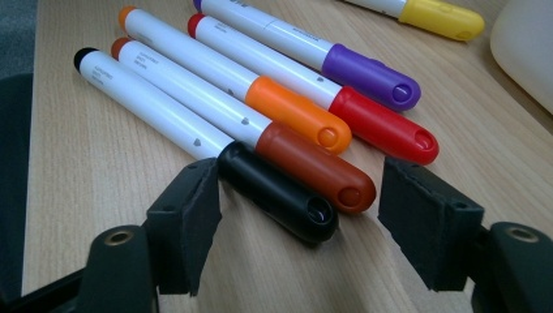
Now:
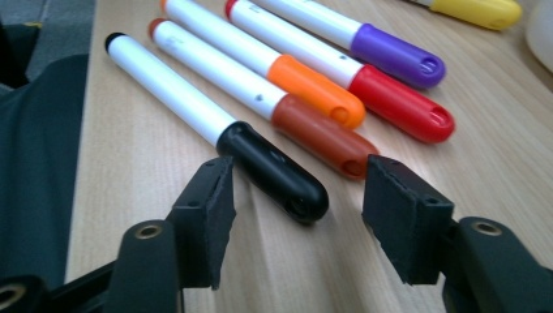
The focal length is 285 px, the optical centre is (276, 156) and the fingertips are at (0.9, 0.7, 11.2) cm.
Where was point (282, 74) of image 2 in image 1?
[262, 98]
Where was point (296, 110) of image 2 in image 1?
[283, 140]
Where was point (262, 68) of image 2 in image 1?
[239, 90]
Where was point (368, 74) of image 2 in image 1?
[348, 98]
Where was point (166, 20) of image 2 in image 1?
[131, 39]
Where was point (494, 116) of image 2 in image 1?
[471, 130]
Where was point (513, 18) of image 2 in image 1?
[477, 30]
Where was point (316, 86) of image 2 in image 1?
[299, 111]
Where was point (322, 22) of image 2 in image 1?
[293, 43]
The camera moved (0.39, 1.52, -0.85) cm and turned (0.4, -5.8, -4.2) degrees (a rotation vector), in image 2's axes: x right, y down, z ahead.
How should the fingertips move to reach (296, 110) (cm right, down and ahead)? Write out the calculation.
In image 1: (283, 140)
Lens distortion: small
Without the rotation = (283, 140) rotated by (-0.4, 5.8, 4.2) degrees = (313, 144)
Disparity in y = 144 - 110 = 34 px
Pixels from centre = 144 - 156 = -12 px
Depth = (focal length × move down - pixels from centre × move ahead) / disparity = (285 × 1.52 - (-12) × (-0.85)) / 34 = (433.2 - 10.2) / 34 = 423 / 34 = 12.4 cm
Right of the camera = (x - centre x) × depth / focal length = (296 - 276) × 12.4 / 285 = 0.9 cm
Down from the camera = (y - centre y) × depth / focal length = (110 - 156) × 12.4 / 285 = -2.0 cm
From the fingertips = (right, down, depth) - fingertips = (0.9, -2.0, 12.4) - (0.9, 0.7, 11.2) = (0.0, -2.7, 1.2) cm
Between the fingers? no
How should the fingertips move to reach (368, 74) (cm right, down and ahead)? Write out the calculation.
In image 1: (348, 98)
Lens distortion: small
Without the rotation = (348, 98) rotated by (-0.4, 5.8, 4.2) degrees = (384, 105)
Disparity in y = 105 - 74 = 31 px
Pixels from centre = 105 - 156 = -51 px
Depth = (focal length × move down - pixels from centre × move ahead) / disparity = (285 × 1.52 - (-51) × (-0.85)) / 31 = (433.2 - 43.35) / 31 = 389.85 / 31 = 12.6 cm
Right of the camera = (x - centre x) × depth / focal length = (368 - 276) × 12.6 / 285 = 4.1 cm
Down from the camera = (y - centre y) × depth / focal length = (74 - 156) × 12.6 / 285 = -3.6 cm
From the fingertips = (right, down, depth) - fingertips = (4.1, -3.6, 12.6) - (0.9, 0.7, 11.2) = (3.2, -4.3, 1.4) cm
Between the fingers? no
